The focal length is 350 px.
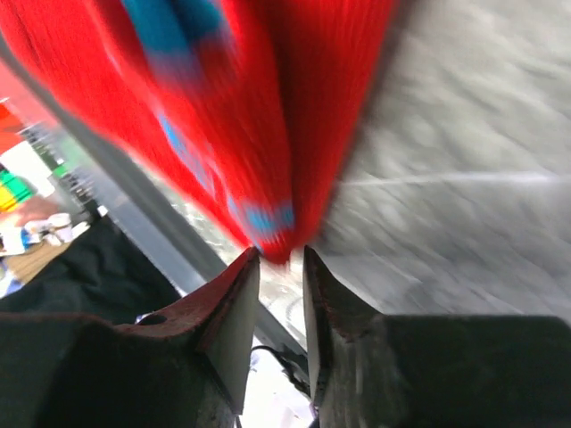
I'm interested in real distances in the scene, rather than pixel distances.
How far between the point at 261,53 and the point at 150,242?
513 mm

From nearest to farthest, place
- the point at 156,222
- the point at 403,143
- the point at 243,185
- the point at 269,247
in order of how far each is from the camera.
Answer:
the point at 403,143 → the point at 243,185 → the point at 269,247 → the point at 156,222

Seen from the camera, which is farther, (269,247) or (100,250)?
(100,250)

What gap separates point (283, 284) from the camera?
212mm

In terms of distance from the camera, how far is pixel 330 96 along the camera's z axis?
8.0 cm

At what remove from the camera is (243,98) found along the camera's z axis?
8.5cm

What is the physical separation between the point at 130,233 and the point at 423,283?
650 millimetres

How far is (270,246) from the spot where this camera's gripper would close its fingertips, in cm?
1.6

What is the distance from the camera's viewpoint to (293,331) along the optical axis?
0.272m

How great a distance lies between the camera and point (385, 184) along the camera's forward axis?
9.2 centimetres

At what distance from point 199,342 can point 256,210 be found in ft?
0.190

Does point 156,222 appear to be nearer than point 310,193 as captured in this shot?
No

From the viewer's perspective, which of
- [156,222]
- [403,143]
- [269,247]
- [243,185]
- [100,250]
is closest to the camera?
[403,143]

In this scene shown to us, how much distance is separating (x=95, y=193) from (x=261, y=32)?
0.668 m

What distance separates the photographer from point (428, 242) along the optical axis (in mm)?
95

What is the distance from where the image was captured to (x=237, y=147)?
0.314ft

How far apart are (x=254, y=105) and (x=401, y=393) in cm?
7.3

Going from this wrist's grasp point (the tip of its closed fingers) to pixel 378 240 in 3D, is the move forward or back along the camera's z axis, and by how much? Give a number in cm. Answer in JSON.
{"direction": "back", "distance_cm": 3.8}

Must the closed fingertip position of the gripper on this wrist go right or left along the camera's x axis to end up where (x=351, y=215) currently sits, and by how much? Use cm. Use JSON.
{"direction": "right", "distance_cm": 2.4}

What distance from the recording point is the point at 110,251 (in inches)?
41.34

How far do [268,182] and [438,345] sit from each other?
79 millimetres

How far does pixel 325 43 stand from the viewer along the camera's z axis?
0.071 metres

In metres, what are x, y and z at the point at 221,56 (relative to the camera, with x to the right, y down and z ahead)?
(-0.016, -0.036, 0.080)

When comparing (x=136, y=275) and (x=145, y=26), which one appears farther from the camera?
(x=136, y=275)

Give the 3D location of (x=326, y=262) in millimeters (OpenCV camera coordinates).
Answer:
(14, 21, 149)

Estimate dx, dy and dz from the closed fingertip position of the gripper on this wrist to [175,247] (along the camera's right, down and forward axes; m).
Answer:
(-0.123, 0.020, 0.232)

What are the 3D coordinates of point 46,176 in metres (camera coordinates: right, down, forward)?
(-0.643, -0.092, 0.906)
